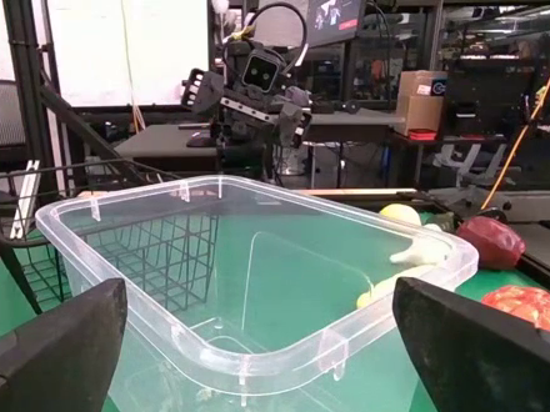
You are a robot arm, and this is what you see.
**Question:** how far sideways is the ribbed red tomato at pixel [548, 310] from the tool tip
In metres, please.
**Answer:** Right 0.254 m

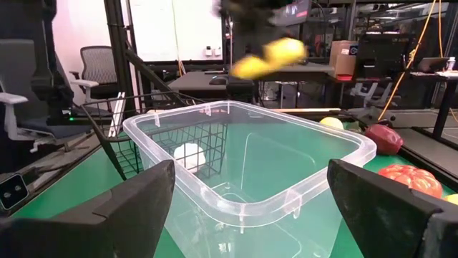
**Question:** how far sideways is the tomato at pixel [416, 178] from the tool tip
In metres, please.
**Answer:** Right 0.254 m

